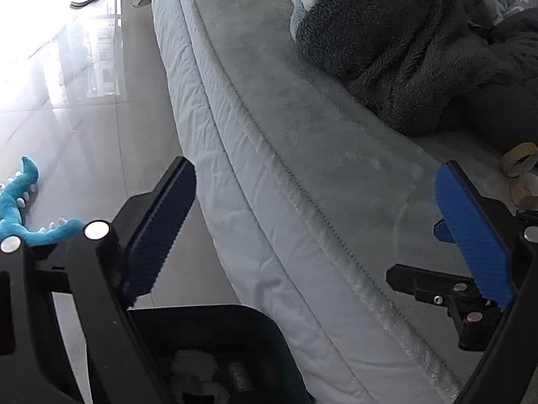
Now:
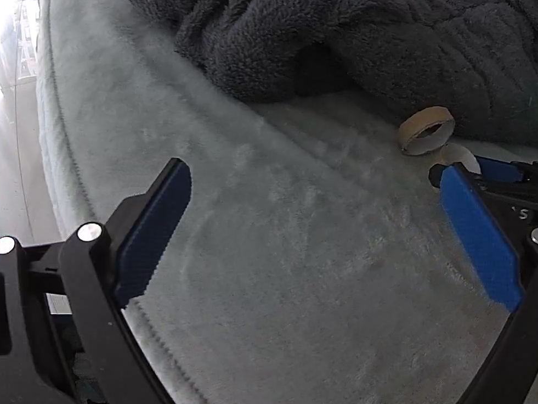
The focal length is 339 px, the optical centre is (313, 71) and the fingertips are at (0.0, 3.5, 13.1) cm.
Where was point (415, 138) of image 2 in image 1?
[512, 165]
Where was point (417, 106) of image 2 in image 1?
[516, 141]
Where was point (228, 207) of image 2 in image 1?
[414, 203]
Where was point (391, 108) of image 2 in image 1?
[495, 144]
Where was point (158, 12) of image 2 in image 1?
[340, 65]
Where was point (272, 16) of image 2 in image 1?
[440, 78]
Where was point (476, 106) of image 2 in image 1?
out of view
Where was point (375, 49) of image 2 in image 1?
[494, 101]
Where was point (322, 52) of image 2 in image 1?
[458, 102]
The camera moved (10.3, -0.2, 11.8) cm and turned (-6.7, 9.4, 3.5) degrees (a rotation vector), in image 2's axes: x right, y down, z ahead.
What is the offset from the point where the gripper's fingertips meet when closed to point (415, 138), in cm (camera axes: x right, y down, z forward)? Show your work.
Same point in image 1: (512, 165)
Lens distortion: too large to triangulate
Depth ~ 30.8 cm
Right of the camera ~ 9.7 cm
Down from the camera ~ 6.5 cm
From the fingertips = (right, down, depth) - fingertips = (9.7, 6.5, 30.8) - (0.0, 3.5, 13.1) = (9.7, 3.0, 17.7) cm
Is that point where the fingertips would close? no
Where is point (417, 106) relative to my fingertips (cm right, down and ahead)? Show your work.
Same point in image 1: (516, 141)
Lens distortion: too large to triangulate
Depth ~ 29.3 cm
Right of the camera ~ 9.3 cm
Down from the camera ~ 3.1 cm
From the fingertips = (right, down, depth) - fingertips = (9.3, 3.1, 29.3) - (0.0, 3.5, 13.1) = (9.3, -0.4, 16.2) cm
Is that point where the fingertips would close? no
